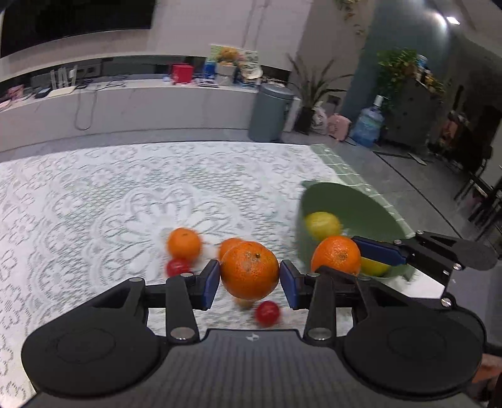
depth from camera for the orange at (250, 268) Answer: 0.144 metres
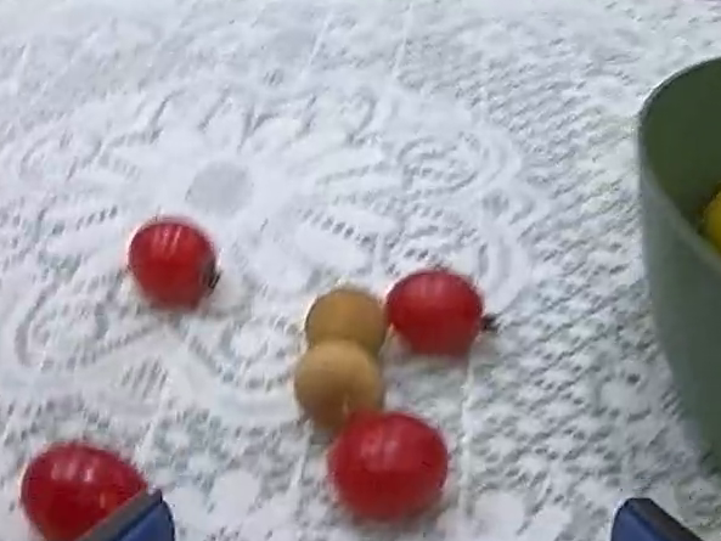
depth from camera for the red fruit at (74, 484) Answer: 0.222 metres
